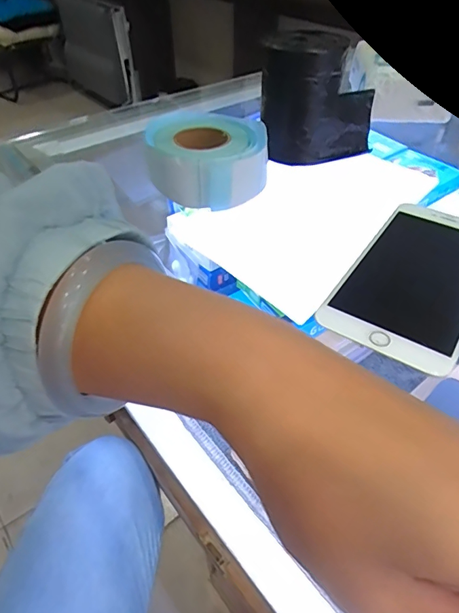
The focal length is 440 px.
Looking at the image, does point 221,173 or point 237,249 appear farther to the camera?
point 237,249

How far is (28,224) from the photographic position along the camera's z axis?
0.160 m

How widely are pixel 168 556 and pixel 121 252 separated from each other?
3.432 feet

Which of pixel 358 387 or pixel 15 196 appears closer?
pixel 358 387

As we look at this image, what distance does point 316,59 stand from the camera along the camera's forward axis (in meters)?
0.341

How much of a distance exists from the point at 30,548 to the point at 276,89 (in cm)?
50.7

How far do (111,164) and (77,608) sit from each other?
47.1 centimetres

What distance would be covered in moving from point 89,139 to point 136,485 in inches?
15.82

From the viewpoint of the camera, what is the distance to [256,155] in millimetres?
330

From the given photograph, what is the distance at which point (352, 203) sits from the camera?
0.599 meters

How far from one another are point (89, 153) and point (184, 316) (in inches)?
15.31

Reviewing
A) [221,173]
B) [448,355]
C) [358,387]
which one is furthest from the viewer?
[221,173]

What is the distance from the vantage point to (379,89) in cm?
43.7

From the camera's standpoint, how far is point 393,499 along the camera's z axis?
0.105 metres

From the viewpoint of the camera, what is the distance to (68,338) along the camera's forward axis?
149 millimetres

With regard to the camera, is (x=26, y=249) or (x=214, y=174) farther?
(x=214, y=174)

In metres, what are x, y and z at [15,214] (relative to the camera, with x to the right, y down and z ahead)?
(-0.076, -0.033, 0.157)

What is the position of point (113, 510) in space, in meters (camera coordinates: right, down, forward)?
(-0.132, 0.231, 0.501)

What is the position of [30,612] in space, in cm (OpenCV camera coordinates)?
(-18.2, 28.1, 40.5)

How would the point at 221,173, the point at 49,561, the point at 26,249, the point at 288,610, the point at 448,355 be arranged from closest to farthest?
1. the point at 26,249
2. the point at 448,355
3. the point at 221,173
4. the point at 288,610
5. the point at 49,561

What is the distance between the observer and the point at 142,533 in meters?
0.509

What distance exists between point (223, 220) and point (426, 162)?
1.087 ft

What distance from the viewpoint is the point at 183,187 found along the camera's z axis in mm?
330
